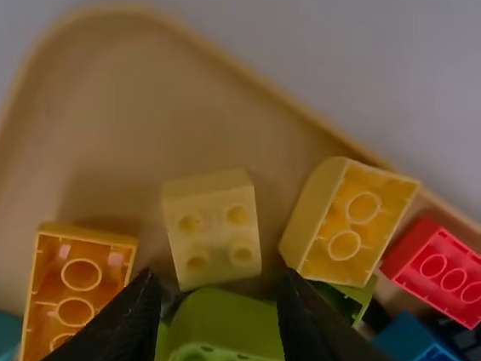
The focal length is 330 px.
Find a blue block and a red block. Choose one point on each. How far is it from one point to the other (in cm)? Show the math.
Blue block: pixel (406, 340), depth: about 15.6 cm
Red block: pixel (431, 264), depth: about 15.2 cm
Offset in the image plane: about 3.9 cm
Depth offset = 15.6 - 15.2 = 0.4 cm
Straight-line distance = sqrt(offset in the image plane^2 + depth offset^2) = sqrt(3.9^2 + 0.4^2) = 3.9 cm
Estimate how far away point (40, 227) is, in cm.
11.6
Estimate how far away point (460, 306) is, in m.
0.163
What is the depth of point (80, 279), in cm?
12.2
